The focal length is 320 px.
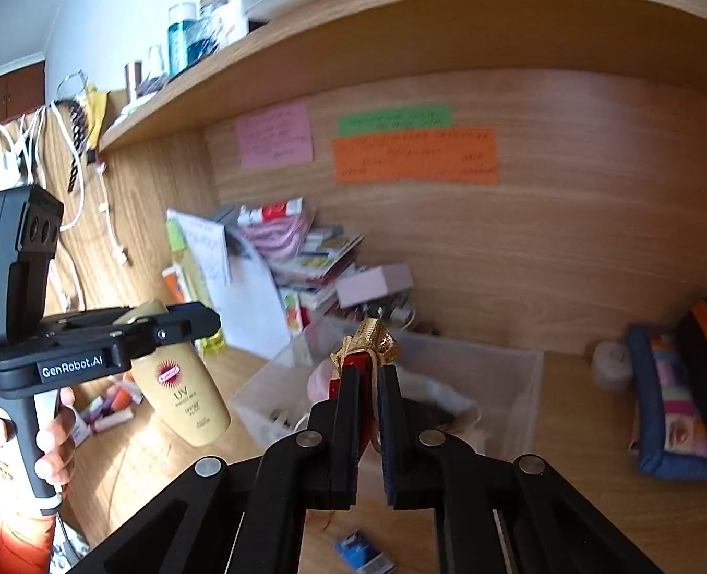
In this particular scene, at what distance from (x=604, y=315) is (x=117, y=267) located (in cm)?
67.1

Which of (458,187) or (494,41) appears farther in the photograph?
(458,187)

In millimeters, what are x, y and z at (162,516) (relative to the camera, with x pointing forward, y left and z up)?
(46, 41, -48)

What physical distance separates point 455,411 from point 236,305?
31.9cm

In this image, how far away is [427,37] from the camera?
168 millimetres

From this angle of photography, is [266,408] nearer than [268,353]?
Yes

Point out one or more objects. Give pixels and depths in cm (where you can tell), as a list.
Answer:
- small blue packet (366, 565): 17.6 cm
- clear plastic bin (517, 392)
- red pouch (363, 366)
- patterned pencil case (675, 409)
- bottle (181, 392): 15.5 cm

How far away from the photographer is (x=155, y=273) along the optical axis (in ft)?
1.48

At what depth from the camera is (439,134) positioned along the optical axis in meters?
0.32

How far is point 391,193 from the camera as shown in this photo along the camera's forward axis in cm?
38.8

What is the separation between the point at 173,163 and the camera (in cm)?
44.8

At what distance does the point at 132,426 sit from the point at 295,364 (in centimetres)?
25.9

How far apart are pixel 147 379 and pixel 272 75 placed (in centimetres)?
24.7

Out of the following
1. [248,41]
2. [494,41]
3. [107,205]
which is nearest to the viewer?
[248,41]

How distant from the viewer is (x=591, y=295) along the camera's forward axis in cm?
30.6

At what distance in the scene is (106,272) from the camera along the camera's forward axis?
37.4 centimetres

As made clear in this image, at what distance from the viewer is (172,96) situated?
0.643 ft

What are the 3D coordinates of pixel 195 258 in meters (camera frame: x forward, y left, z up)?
(0.405, 0.216, 0.040)
